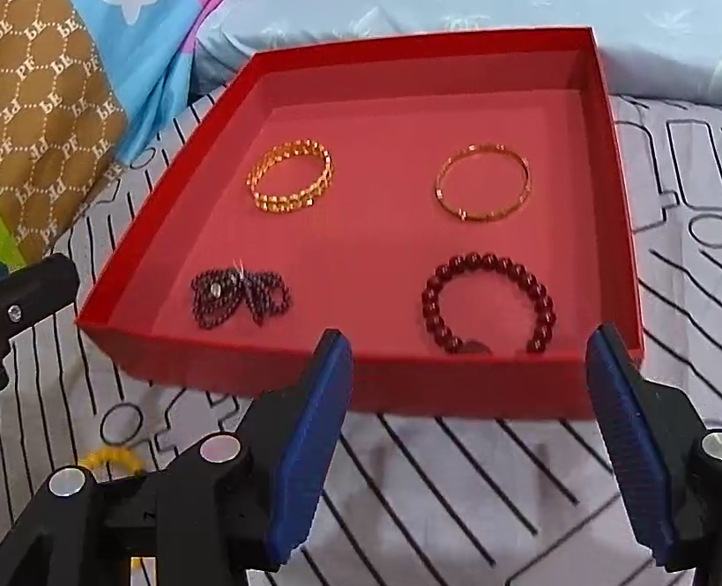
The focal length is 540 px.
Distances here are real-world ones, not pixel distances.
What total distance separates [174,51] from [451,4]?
0.844 feet

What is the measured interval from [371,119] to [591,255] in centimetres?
18.6

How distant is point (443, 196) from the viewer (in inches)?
11.60

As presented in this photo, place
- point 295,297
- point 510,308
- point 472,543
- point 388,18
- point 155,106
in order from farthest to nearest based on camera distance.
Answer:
point 155,106
point 388,18
point 295,297
point 510,308
point 472,543

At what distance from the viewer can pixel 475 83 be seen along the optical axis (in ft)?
1.13

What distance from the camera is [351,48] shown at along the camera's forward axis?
0.35 m

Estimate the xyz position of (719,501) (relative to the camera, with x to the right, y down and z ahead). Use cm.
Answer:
(4.9, 3.3, 6.2)

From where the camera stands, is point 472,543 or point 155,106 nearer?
point 472,543

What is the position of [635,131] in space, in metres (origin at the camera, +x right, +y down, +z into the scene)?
(0.165, -0.096, 0.291)

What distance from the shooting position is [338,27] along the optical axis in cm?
39.4

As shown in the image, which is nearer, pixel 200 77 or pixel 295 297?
pixel 295 297

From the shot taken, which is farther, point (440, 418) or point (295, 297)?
point (295, 297)

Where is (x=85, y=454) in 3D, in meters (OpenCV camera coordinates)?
(-0.144, 0.086, 0.249)

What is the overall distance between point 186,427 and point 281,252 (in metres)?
0.11

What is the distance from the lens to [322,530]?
20.0cm

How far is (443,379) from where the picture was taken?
187 mm

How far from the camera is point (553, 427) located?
20.0cm

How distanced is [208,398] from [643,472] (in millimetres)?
214

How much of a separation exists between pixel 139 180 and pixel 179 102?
0.12m

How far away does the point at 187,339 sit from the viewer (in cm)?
21.1

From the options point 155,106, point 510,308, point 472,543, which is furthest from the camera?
point 155,106

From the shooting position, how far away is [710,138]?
10.56 inches

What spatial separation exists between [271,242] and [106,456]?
0.15 metres
